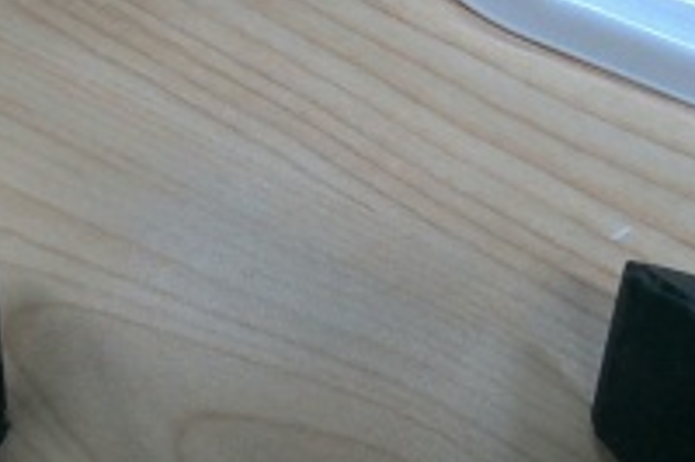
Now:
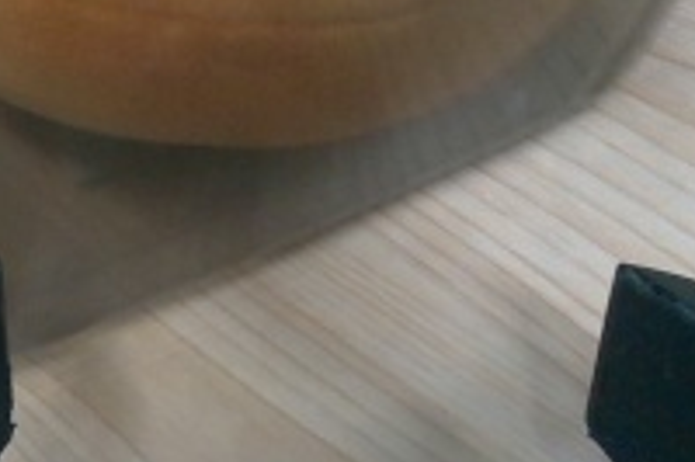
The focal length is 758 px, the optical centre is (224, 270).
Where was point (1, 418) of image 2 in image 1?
on the gripper
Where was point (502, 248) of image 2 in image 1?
out of view
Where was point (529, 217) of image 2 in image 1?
out of view
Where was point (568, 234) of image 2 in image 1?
out of view
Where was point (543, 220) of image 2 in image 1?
out of view
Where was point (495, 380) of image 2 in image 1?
out of view
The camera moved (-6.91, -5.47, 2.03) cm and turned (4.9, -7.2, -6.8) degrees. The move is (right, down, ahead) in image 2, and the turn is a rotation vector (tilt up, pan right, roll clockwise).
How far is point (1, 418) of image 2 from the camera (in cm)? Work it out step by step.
Same point in image 1: it moves with the camera, so can't triangulate
Depth ≈ 8.7 cm
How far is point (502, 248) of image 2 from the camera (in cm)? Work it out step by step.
Same point in image 1: out of view, so can't triangulate
Depth ≈ 13.7 cm
